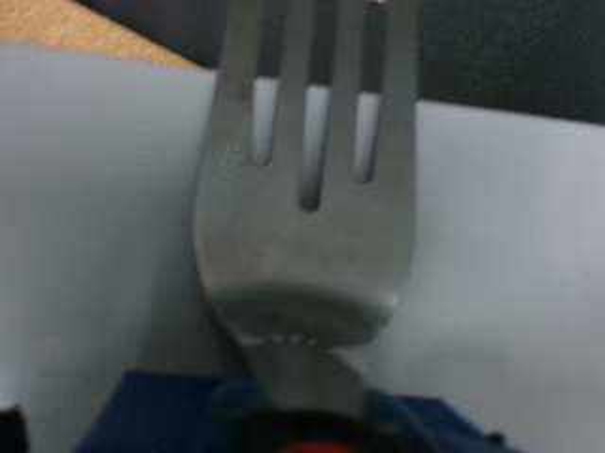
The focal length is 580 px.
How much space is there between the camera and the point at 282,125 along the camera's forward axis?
11.2 cm

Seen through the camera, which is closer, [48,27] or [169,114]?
[169,114]

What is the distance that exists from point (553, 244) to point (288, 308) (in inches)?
2.27

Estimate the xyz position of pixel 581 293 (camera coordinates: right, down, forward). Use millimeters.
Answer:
(54, 13, 116)

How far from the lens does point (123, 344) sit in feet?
0.311

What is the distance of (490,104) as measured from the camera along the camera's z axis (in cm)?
32.3

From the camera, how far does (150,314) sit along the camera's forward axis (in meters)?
0.097

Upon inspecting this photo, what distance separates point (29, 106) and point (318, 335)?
0.220ft

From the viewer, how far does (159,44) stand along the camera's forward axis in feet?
1.259

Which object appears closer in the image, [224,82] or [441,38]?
[224,82]

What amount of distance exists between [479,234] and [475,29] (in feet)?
0.671

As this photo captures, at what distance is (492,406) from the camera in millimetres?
105

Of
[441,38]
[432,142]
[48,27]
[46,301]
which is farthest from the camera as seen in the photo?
[48,27]

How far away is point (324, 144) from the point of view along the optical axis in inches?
4.50

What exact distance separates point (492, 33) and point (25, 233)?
251 millimetres

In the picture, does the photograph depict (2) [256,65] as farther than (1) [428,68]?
No

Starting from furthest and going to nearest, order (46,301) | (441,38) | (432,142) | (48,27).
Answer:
(48,27) → (441,38) → (432,142) → (46,301)

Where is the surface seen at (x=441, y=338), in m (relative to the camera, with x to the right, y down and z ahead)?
(0.024, 0.021, 0.108)

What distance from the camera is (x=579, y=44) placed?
10.75 inches

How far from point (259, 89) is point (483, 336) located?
0.211 ft

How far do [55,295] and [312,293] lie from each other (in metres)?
0.043

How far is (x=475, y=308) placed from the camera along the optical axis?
11.1 centimetres

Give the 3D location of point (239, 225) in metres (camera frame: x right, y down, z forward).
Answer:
(-0.013, 0.000, 0.102)
